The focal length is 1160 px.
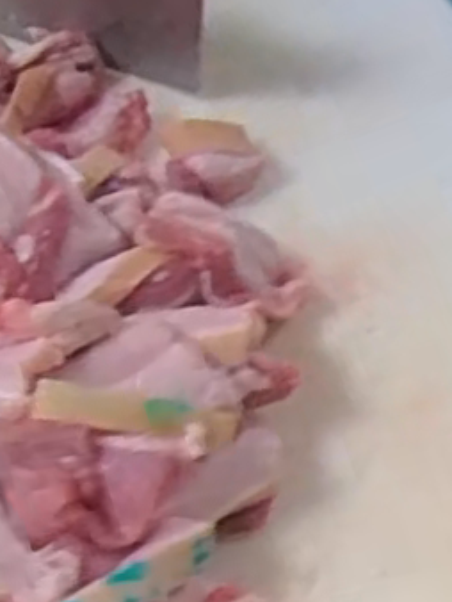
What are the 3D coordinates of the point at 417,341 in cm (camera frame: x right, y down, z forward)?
(7.4, 1.6, 46.2)

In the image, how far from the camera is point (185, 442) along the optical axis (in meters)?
0.364

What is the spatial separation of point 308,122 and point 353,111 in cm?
2.2

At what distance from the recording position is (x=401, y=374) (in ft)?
1.477

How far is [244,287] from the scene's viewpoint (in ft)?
1.440

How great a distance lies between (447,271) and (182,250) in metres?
0.127

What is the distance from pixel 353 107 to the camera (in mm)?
544

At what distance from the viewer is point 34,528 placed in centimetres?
34.5

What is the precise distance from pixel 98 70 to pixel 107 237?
126mm

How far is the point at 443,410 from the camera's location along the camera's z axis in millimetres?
441

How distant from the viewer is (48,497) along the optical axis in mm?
345

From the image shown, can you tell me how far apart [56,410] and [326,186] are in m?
0.200

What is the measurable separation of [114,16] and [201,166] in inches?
3.41

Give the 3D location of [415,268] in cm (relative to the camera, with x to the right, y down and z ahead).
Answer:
(7.8, -1.4, 49.4)

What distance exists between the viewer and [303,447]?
40.8 centimetres

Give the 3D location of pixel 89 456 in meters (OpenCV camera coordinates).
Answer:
(-0.043, 0.049, 0.362)

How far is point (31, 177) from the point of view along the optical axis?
0.427 m

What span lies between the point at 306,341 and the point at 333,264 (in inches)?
1.80
